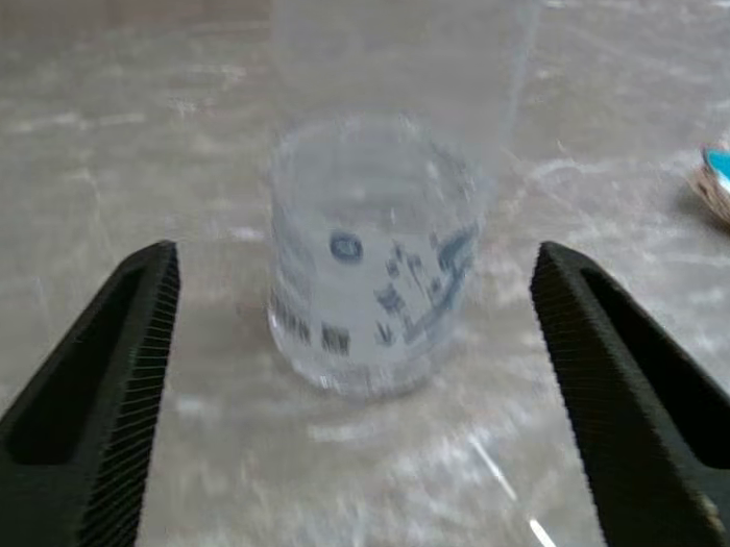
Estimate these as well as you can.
Which is nearest the camera out of the bottle at 375,263 and the spot at 135,129?
A: the spot at 135,129
B: the bottle at 375,263
Answer:
B: the bottle at 375,263
Which would the camera see as farther away: the spot at 728,113 or the spot at 673,183?
A: the spot at 728,113
B: the spot at 673,183
Answer:
A: the spot at 728,113
I'd like the distance from the camera to the spot at 410,408.
A: 9 centimetres
B: 17 centimetres
C: 24 centimetres
D: 12 centimetres
Answer:
C: 24 centimetres
How long would a straight line from the spot at 673,183 to the bottle at 375,263 be?
A: 25 centimetres
B: 16 centimetres
C: 40 centimetres
D: 63 centimetres
Answer:
A: 25 centimetres
Camera distance of the spot at 155,93?
A: 43 centimetres
B: 133 centimetres
C: 76 centimetres
D: 233 centimetres
Answer:
A: 43 centimetres
How much distance separates the camera from the spot at 102,30?
A: 50 centimetres
B: 89 centimetres
Answer:
A: 50 centimetres
